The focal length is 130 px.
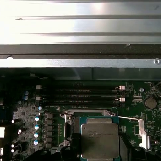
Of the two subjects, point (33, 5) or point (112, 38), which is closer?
point (112, 38)

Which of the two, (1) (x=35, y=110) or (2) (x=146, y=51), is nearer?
(2) (x=146, y=51)

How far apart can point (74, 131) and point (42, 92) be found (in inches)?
3.64

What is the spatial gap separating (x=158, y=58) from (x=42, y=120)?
22.0 centimetres

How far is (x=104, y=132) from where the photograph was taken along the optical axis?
14.1 centimetres

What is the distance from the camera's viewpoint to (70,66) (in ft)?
0.341

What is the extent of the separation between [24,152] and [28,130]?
0.039 metres

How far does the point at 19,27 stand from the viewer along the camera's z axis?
30.8 cm

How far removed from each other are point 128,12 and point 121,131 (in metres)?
0.249

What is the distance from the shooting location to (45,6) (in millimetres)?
307

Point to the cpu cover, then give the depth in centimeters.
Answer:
(142,131), 18.3 centimeters

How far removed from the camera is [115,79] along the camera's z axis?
23.1cm

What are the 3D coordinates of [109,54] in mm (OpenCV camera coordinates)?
(23, -20, 102)

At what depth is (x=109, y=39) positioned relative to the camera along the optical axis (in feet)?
0.932

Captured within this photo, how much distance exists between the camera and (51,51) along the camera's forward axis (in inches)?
4.14

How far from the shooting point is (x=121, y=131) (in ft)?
0.760

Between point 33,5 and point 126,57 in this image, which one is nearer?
point 126,57

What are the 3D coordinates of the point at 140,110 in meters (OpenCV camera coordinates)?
(0.109, 0.054, 0.234)
